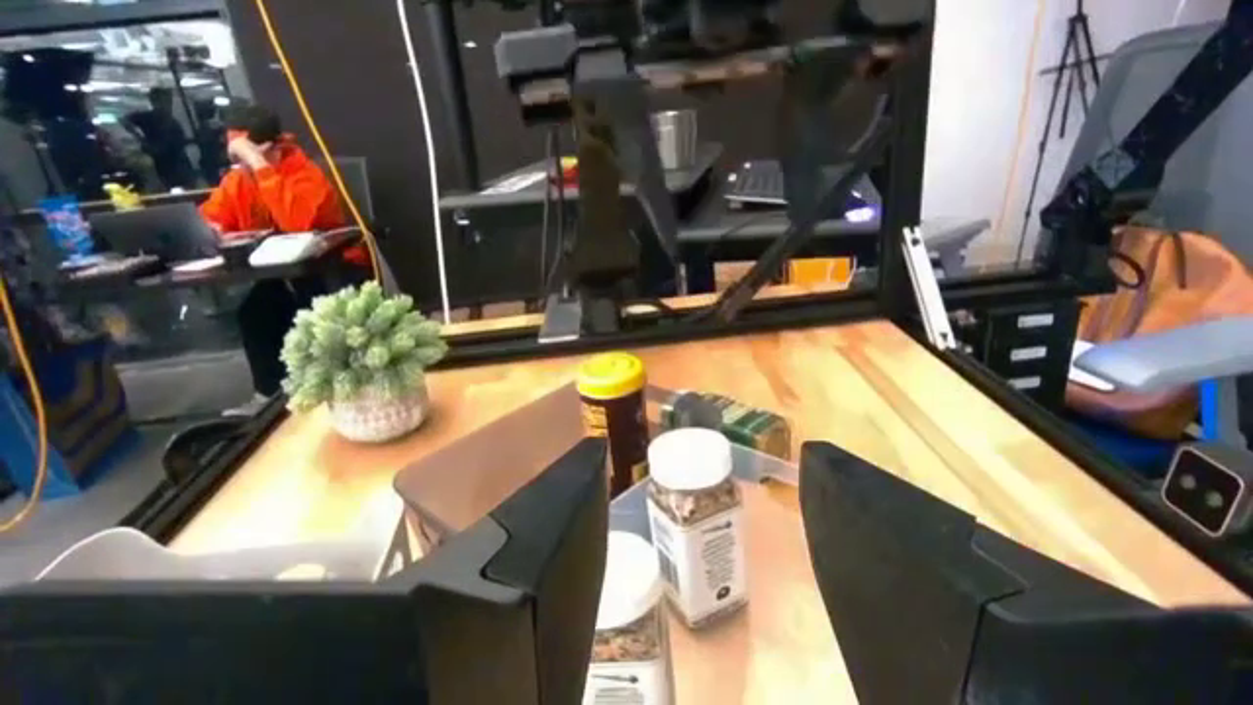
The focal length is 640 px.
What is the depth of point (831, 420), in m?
0.575
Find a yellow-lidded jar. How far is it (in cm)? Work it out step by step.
Position in the image: (611, 373)
Opposite edges: (584, 426), (645, 423)
Span in pixels = √((645 - 584)² + (426 - 423)²) = 61 px
True span ≈ 4.2 cm
Distance from the camera = focal length · true span / span in pixels = 640 · 4.2 / 61 = 44.1 cm
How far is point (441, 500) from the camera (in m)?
0.418
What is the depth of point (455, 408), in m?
0.672
